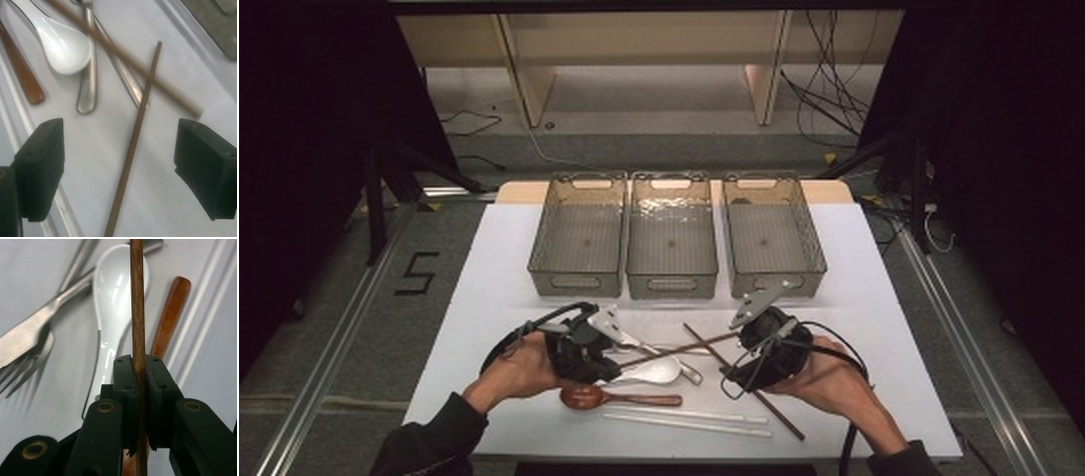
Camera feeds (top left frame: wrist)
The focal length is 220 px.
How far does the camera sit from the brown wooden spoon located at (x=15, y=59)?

roughly 19.7 cm

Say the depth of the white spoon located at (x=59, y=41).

roughly 20.1 cm

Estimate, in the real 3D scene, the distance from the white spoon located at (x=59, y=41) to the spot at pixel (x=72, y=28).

roughly 1.8 cm

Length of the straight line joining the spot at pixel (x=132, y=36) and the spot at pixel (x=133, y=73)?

roughly 4.3 cm

